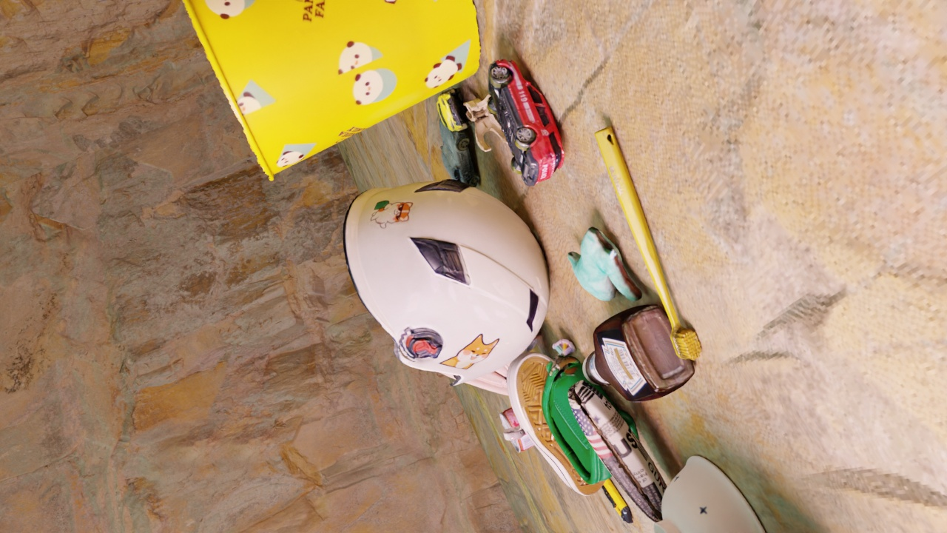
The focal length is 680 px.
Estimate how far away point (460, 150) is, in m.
0.90
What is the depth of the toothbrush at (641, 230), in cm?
51.3
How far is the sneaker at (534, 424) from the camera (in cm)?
92.3
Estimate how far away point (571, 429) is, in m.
0.77
